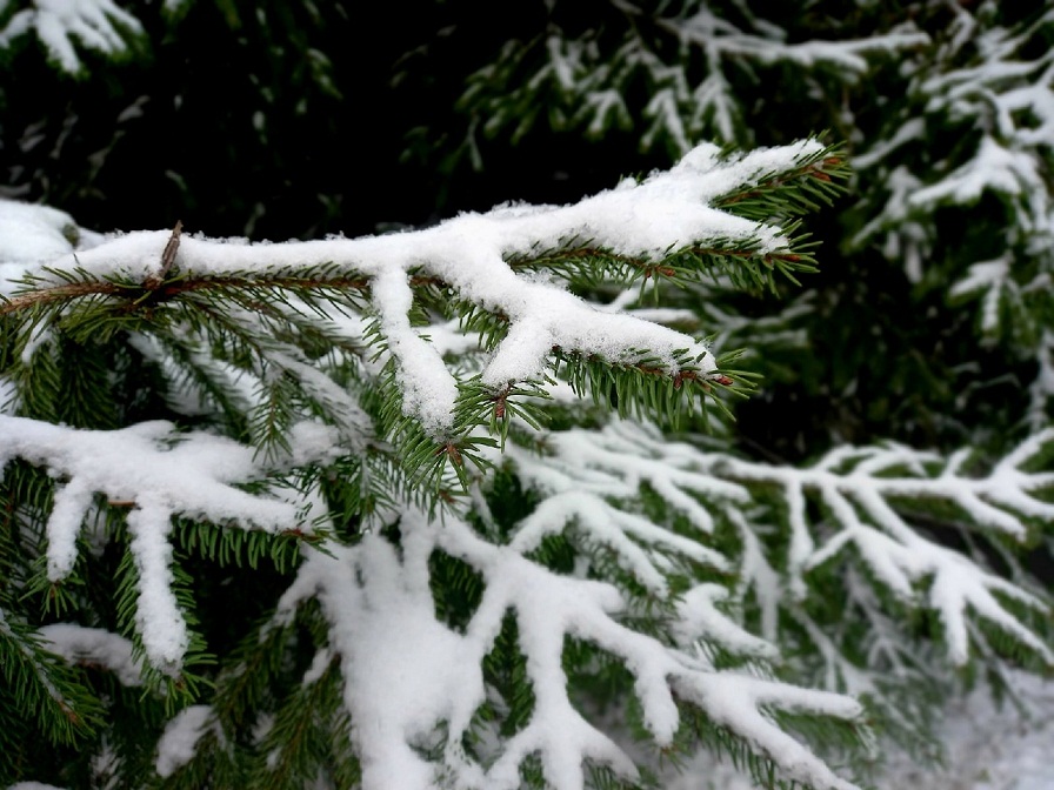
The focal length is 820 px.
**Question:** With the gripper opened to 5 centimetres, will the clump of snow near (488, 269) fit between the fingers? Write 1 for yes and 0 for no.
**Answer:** 0

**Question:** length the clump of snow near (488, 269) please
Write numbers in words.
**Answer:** Forty-two centimetres

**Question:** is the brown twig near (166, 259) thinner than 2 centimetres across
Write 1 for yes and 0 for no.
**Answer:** 1

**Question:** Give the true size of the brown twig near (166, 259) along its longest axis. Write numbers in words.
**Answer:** Four centimetres

